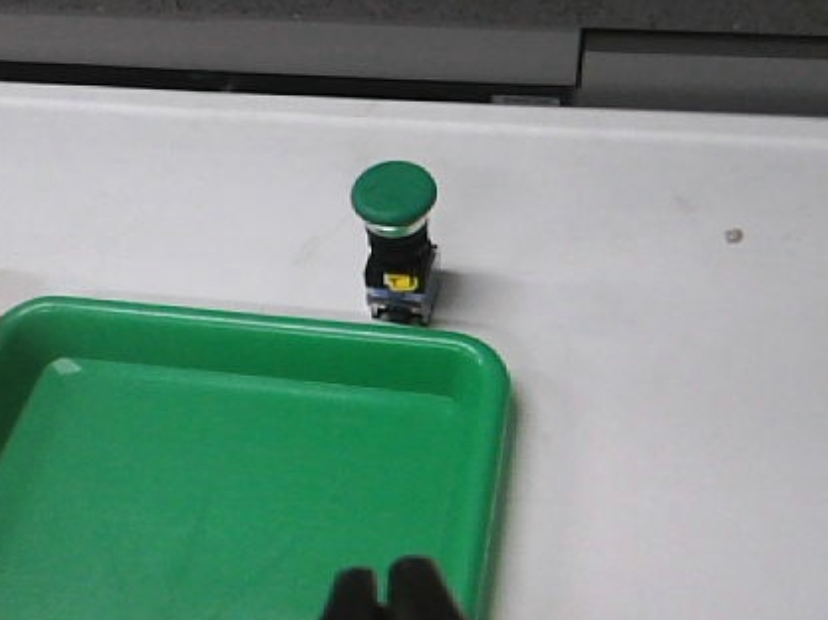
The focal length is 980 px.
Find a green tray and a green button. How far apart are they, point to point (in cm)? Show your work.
Green tray: pixel (147, 495), depth ~ 43.7 cm
Green button: pixel (394, 195), depth ~ 42.7 cm
Offset in the image plane ~ 17.2 cm
Depth offset = 43.7 - 42.7 = 1.0 cm
Total distance = sqrt(offset in the image plane**2 + depth offset**2) = sqrt(17.2**2 + 1.0**2) = 17.2 cm
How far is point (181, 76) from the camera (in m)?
0.613
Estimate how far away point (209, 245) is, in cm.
52.8
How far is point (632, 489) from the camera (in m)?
0.418
